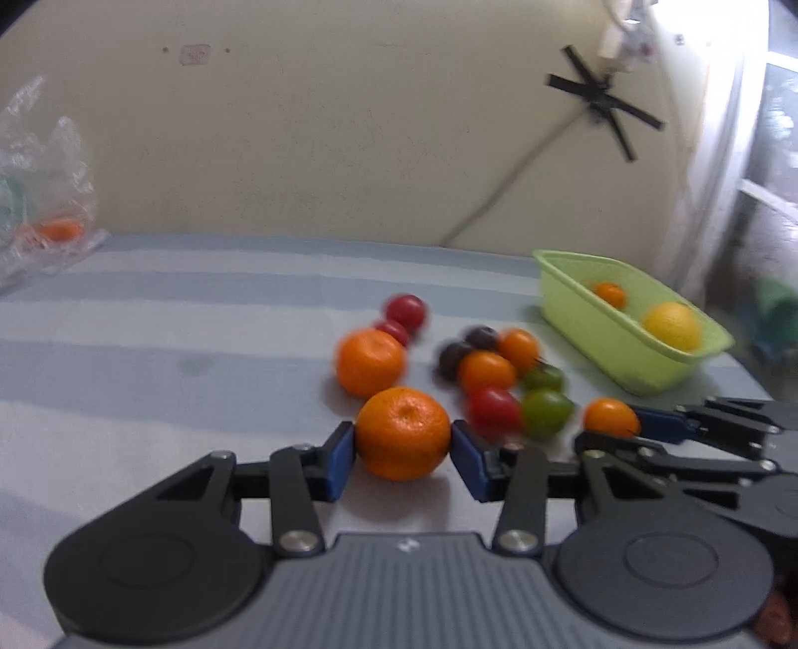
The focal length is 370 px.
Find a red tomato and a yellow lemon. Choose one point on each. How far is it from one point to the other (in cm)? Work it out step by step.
Red tomato: at (405, 309), depth ~ 24.9 cm
Yellow lemon: at (672, 323), depth ~ 25.8 cm
Offset in the image plane ~ 22.4 cm
Depth offset = 25.8 - 24.9 = 0.9 cm
Distance = sqrt(offset in the image plane**2 + depth offset**2) = sqrt(22.4**2 + 0.9**2) = 22.4 cm
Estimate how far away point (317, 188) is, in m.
0.39
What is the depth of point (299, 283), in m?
0.30
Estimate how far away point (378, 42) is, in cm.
30.4
